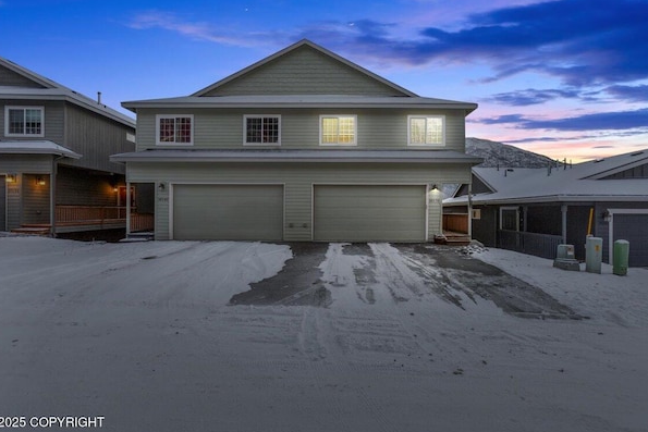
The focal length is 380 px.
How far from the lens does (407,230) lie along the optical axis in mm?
14435

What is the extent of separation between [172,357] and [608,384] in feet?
15.1

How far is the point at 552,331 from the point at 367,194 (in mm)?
9602

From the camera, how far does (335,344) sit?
4.80 metres

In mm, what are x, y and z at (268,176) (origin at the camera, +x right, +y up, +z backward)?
(-2089, 1489, -14528)

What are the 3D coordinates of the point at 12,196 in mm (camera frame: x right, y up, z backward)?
(-12637, 806, -15879)

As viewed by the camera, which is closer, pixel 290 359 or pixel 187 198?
pixel 290 359

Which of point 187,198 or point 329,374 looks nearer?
point 329,374

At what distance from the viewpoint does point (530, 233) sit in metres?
15.1

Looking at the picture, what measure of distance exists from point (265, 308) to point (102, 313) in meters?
2.46

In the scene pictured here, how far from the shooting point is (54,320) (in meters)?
5.72

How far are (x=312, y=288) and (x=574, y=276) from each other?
6.15m

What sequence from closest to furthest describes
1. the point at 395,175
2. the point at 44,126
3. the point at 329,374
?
the point at 329,374
the point at 395,175
the point at 44,126

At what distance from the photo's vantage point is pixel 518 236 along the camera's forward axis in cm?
1600

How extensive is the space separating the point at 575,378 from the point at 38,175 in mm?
19458

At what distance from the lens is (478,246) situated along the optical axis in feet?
45.0

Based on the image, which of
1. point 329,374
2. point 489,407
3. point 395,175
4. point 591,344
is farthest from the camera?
point 395,175

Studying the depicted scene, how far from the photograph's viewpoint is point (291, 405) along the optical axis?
11.3 ft

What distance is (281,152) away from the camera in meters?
14.8

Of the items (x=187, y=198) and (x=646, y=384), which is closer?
(x=646, y=384)

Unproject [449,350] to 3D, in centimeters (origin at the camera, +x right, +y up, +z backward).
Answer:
(151, -162, -460)

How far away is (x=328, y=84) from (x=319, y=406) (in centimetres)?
1502

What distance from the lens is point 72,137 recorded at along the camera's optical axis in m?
17.4
